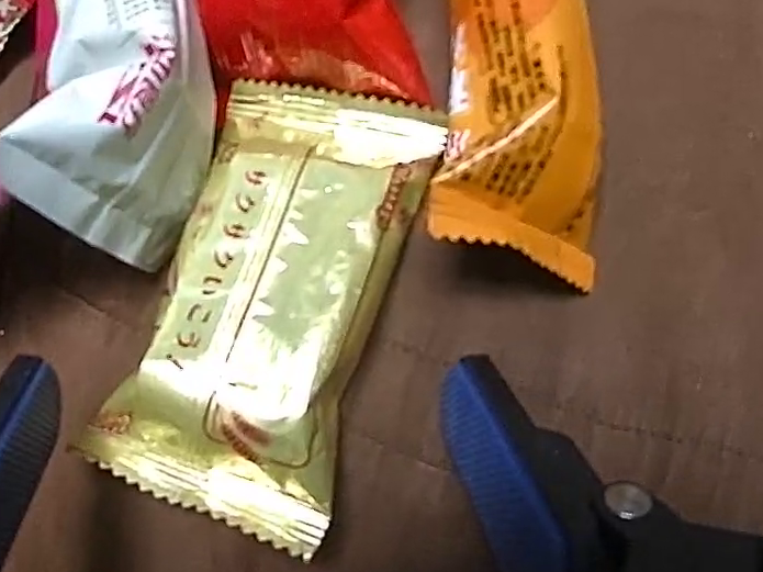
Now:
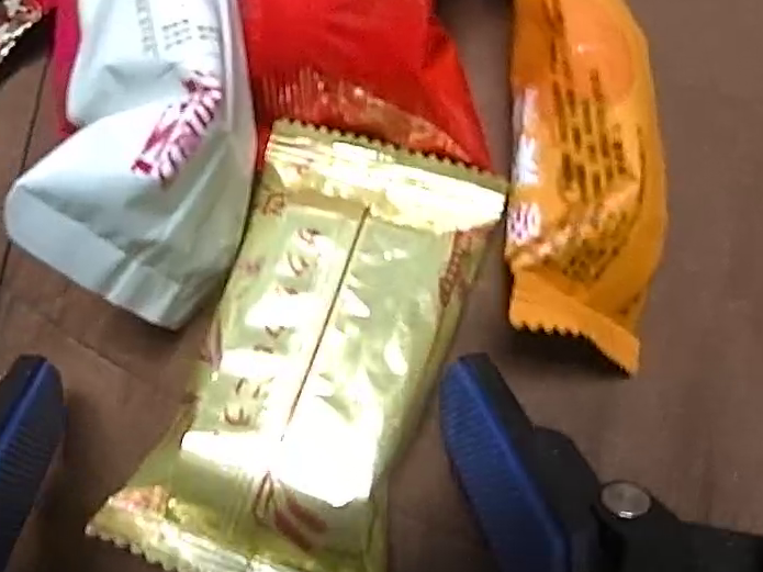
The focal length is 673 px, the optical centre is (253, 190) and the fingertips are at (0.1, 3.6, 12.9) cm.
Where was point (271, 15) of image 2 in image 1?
out of view
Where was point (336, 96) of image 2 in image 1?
[277, 51]
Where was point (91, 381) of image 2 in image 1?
[82, 330]
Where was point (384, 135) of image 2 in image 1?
[328, 83]
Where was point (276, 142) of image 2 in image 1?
[235, 100]
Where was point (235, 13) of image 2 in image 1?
out of view
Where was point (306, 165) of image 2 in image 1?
[261, 117]
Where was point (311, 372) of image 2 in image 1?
[254, 297]
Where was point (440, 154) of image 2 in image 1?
[380, 94]
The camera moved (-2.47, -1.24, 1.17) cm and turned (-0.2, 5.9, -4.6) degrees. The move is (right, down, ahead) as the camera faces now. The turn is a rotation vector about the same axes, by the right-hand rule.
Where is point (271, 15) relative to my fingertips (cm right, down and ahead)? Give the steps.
Match in image 1: out of view, so can't triangulate
Estimated depth ≈ 13.4 cm
Right of the camera = (x − centre x) × depth ÷ focal length = (271 − 253) × 13.4 ÷ 673 = 0.4 cm
Down from the camera = (y − centre y) × depth ÷ focal length = (15 − 190) × 13.4 ÷ 673 = -3.5 cm
From the fingertips = (right, down, depth) − fingertips = (0.4, -3.5, 13.4) − (0.1, 3.6, 12.9) = (0.3, -7.1, 0.5) cm
Would closing now pinch that exact spot? no
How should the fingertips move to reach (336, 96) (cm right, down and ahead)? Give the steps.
Match in image 1: (277, 51)
Lens distortion: small
With the camera's turn undone = (277, 51) rotated by (0.2, -5.9, 4.6) degrees = (219, 48)
Parallax in x = 219 − 336 = -117 px
Pixels from centre = 219 − 253 = -34 px
Depth = (focal length × move right − pixels from centre × move ahead) ÷ parallax = (673 × (-2.47) − (-34) × 1.17) ÷ (-117) = (-1662.31 − (-39.78)) ÷ (-117) = -1622.53 ÷ (-117) = 13.9 cm
Right of the camera = (x − centre x) × depth ÷ focal length = (336 − 253) × 13.9 ÷ 673 = 1.7 cm
Down from the camera = (y − centre y) × depth ÷ focal length = (96 − 190) × 13.9 ÷ 673 = -1.9 cm
From the fingertips = (right, down, depth) − fingertips = (1.7, -1.9, 13.9) − (0.1, 3.6, 12.9) = (1.6, -5.5, 1.0) cm
Would closing now pinch that exact spot? no
